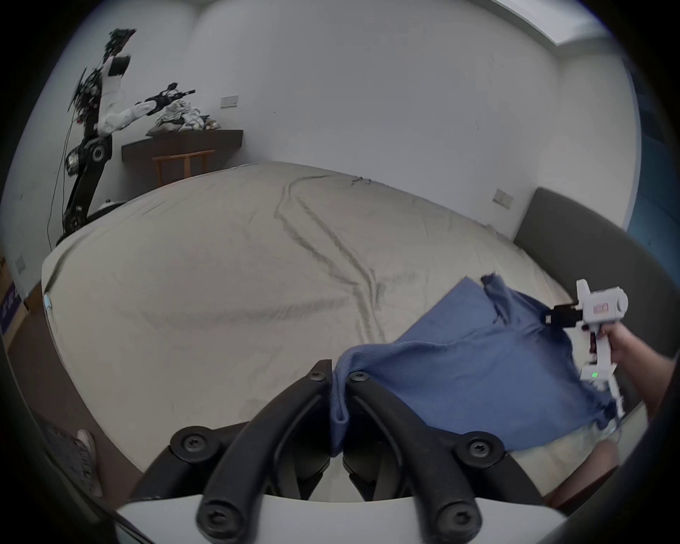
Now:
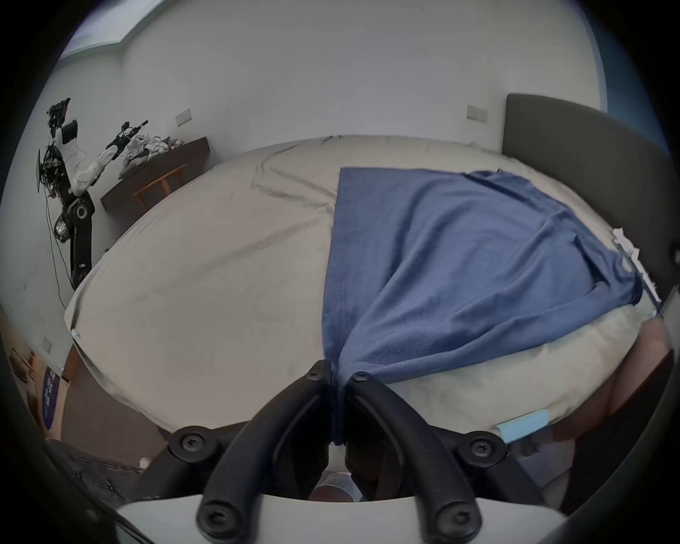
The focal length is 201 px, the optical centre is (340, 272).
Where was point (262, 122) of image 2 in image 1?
[301, 139]
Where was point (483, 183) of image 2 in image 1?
[497, 288]
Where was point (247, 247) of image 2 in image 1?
[262, 310]
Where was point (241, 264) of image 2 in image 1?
[253, 332]
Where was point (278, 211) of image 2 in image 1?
[301, 269]
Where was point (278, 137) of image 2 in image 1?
[310, 160]
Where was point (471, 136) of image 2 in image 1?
[490, 219]
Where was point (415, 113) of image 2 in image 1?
[447, 182]
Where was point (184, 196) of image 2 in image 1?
[201, 190]
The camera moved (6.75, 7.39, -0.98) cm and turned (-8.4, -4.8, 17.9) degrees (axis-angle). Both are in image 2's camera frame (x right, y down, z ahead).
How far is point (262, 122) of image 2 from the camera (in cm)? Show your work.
Match in image 1: (301, 139)
Lens distortion: too large to triangulate
Depth: about 107.5 cm
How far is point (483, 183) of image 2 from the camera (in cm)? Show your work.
Match in image 1: (497, 288)
Lens distortion: too large to triangulate
Depth: about 39.6 cm
